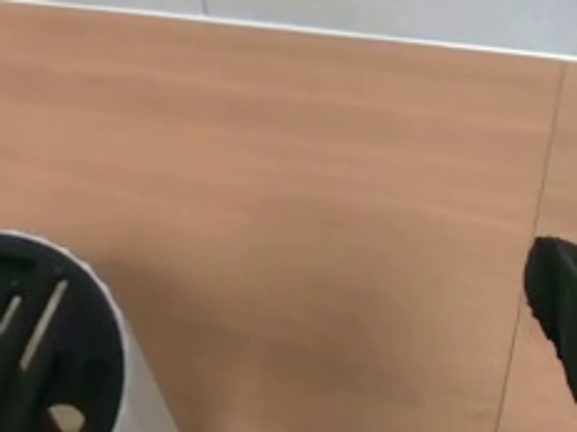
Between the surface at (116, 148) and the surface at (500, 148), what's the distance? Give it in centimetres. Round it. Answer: 29 cm
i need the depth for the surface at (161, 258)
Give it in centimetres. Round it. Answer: 56 cm
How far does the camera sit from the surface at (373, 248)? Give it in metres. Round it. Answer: 0.56 m
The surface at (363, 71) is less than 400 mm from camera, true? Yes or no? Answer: no
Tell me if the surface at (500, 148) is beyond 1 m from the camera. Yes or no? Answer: no
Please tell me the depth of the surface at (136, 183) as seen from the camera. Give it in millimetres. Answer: 620 mm
